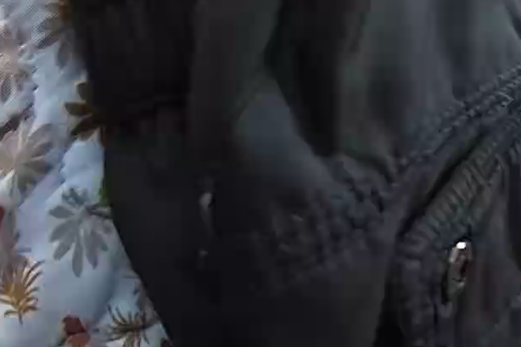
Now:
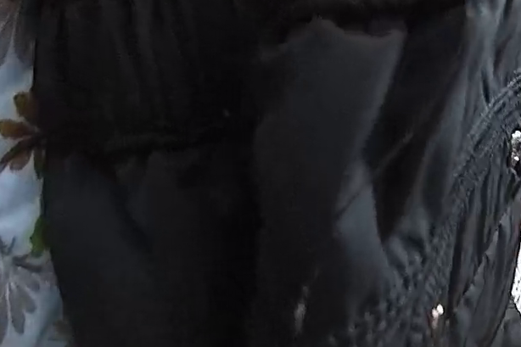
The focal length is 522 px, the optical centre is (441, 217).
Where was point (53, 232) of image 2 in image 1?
[116, 185]
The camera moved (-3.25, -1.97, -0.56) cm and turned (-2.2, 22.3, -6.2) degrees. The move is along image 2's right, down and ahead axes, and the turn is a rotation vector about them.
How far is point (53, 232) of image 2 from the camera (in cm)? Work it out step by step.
Match in image 1: (116, 185)
Lens distortion: too large to triangulate
Estimated depth ≈ 6.2 cm
